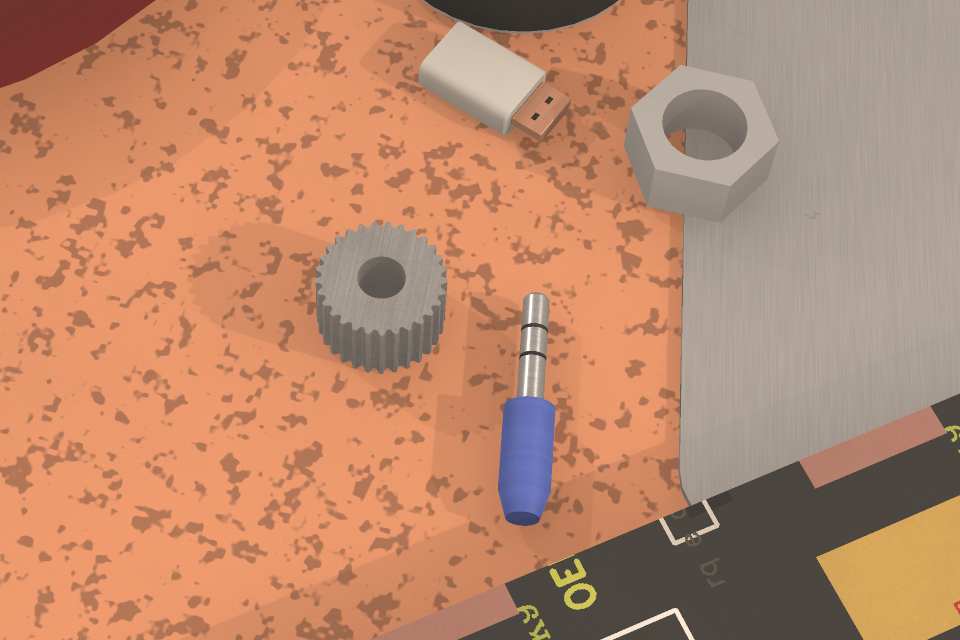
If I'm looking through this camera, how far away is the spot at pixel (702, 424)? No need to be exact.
I'd estimate 50 cm.

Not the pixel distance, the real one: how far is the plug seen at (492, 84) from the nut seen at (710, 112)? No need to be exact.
About 6 cm, straight-line.

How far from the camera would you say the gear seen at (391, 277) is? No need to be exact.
Maybe 51 cm.

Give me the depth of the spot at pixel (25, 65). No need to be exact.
Depth: 52 cm.

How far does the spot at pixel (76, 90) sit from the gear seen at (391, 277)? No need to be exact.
My estimate is 10 cm.

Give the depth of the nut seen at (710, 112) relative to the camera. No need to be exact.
Roughly 54 cm.

